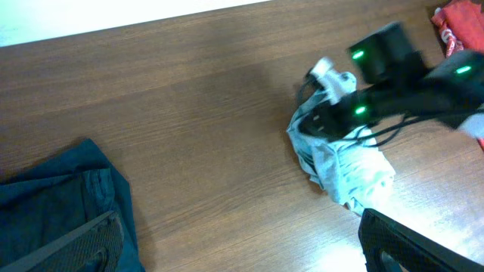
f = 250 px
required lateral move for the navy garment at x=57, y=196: left
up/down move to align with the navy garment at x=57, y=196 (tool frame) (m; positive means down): 0.18
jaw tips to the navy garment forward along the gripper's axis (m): 0.23
